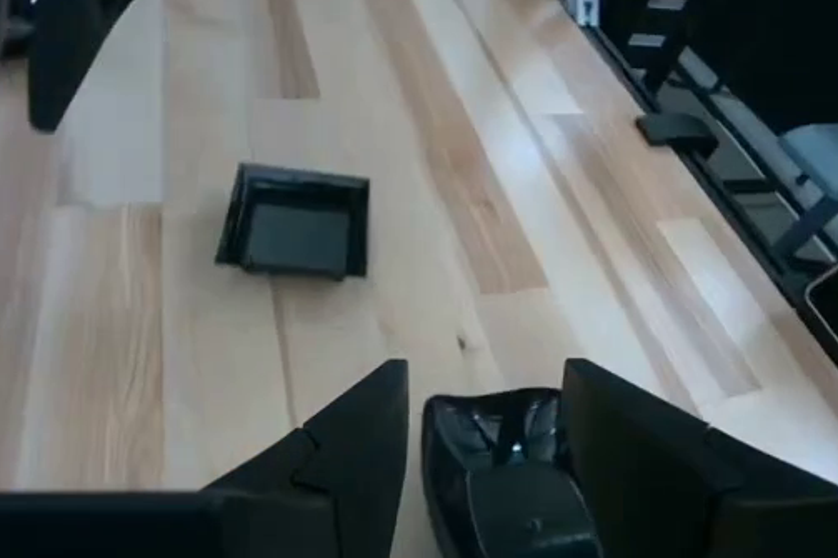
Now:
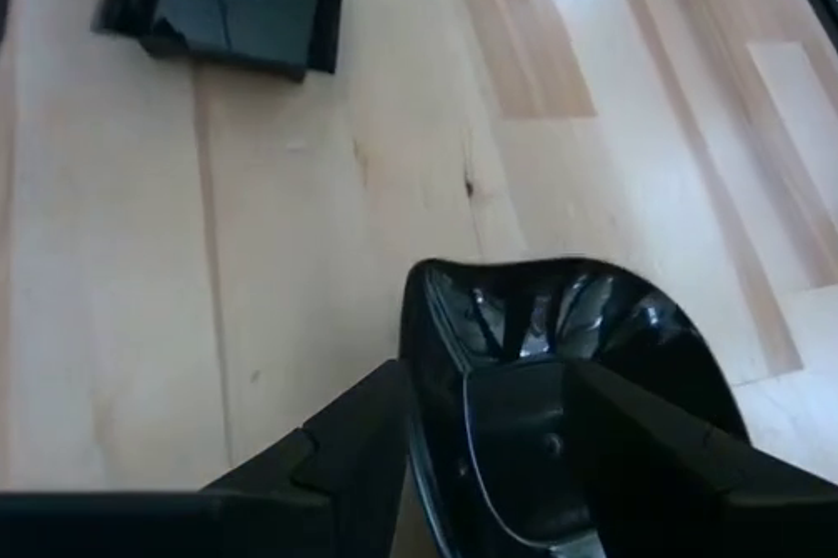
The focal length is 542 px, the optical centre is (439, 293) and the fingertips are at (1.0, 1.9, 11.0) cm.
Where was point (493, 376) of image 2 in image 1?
[490, 475]
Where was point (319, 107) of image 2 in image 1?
[354, 298]
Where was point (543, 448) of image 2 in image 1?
[529, 529]
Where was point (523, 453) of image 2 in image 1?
[516, 533]
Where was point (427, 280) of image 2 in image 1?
[436, 410]
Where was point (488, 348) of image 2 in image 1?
[488, 450]
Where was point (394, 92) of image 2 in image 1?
[404, 283]
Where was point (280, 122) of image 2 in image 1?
[329, 310]
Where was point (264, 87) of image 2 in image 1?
[316, 287]
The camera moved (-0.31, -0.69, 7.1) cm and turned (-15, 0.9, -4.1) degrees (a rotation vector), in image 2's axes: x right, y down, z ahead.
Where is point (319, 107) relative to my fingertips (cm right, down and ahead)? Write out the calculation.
Match in image 1: (354, 298)
Lens distortion: small
With the camera's turn undone = (354, 298) rotated by (15, -0.9, 4.1) degrees = (347, 146)
Shift in y = 146 − 107 = 39 px
Pixels from centre = 146 − 293 = -147 px
Depth = (focal length × move down − pixels from centre × move ahead) / shift = (542 × (-0.69) − (-147) × 7.1) / 39 = (-373.98 − (-1043.7)) / 39 = 669.72 / 39 = 17.2 cm
Right of the camera = (x − centre x) × depth / focal length = (319 − 439) × 17.2 / 542 = -3.8 cm
Down from the camera = (y − centre y) × depth / focal length = (107 − 293) × 17.2 / 542 = -5.9 cm
Offset = (right, down, depth) − fingertips = (-3.8, -5.9, 17.2) − (1.0, 1.9, 11.0) = (-4.8, -7.8, 6.2) cm
Between the fingers? no
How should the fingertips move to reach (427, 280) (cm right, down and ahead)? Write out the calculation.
Match in image 1: (436, 410)
Lens distortion: small
With the camera's turn undone = (436, 410) rotated by (15, -0.9, 4.1) degrees = (424, 266)
Shift in y = 266 − 280 = -14 px
Pixels from centre = 266 − 293 = -27 px
Depth = (focal length × move down − pixels from centre × move ahead) / shift = (542 × (-0.69) − (-27) × 7.1) / (-14) = (-373.98 − (-191.7)) / (-14) = -182.28 / (-14) = 13.0 cm
Right of the camera = (x − centre x) × depth / focal length = (427 − 439) × 13.0 / 542 = -0.3 cm
Down from the camera = (y − centre y) × depth / focal length = (280 − 293) × 13.0 / 542 = -0.3 cm
Offset = (right, down, depth) − fingertips = (-0.3, -0.3, 13.0) − (1.0, 1.9, 11.0) = (-1.3, -2.2, 2.0) cm
Between the fingers? no
